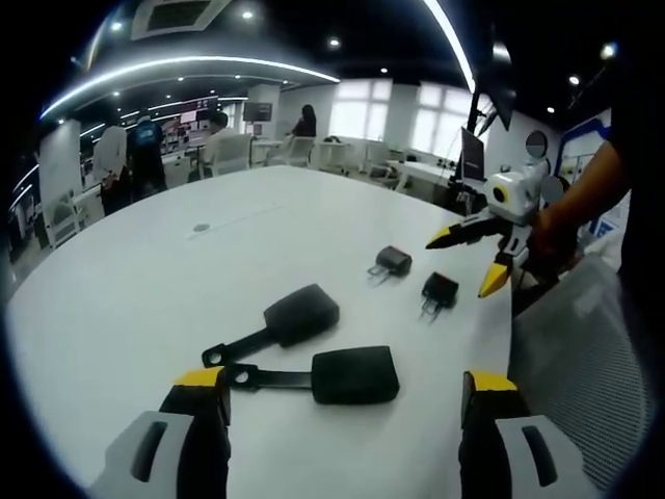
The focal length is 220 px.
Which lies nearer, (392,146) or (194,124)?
(194,124)

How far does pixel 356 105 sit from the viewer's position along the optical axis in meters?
4.072

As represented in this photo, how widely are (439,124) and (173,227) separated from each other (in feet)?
14.745

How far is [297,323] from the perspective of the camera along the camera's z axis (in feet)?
0.707

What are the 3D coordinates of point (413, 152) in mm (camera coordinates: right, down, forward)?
(1381, -2234, 3721)

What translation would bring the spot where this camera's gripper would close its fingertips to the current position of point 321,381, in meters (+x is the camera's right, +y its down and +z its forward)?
(-0.021, 0.039, 0.052)

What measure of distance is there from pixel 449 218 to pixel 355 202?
315mm

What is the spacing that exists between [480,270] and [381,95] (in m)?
4.980

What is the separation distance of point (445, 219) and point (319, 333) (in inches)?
22.56

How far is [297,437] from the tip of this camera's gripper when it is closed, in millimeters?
97

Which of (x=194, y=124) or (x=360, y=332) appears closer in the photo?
(x=360, y=332)

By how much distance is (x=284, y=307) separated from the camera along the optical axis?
9.07 inches

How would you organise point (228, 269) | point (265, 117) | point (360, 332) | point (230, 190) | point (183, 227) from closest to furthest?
point (360, 332) → point (228, 269) → point (183, 227) → point (230, 190) → point (265, 117)

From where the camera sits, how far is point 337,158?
413.1 cm

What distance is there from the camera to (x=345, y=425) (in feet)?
0.506

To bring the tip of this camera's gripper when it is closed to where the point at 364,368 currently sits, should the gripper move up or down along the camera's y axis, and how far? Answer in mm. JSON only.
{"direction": "down", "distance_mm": 30}

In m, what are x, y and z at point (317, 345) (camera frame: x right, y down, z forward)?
(-0.027, 0.085, 0.225)

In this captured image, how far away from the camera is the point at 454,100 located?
288.0 centimetres

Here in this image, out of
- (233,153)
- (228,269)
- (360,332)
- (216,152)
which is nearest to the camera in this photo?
(360,332)

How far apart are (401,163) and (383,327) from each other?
2.194 metres

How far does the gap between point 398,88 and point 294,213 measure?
15.691 ft

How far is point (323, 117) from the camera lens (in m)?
4.648

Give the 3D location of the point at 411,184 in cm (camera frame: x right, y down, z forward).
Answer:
(83.6, -98.5, 241.5)

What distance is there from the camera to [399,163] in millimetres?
2044

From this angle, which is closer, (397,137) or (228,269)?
(228,269)

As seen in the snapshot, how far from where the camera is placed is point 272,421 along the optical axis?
148 millimetres

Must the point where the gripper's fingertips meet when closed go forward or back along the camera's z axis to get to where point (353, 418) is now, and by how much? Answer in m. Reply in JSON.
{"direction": "forward", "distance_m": 0.045}
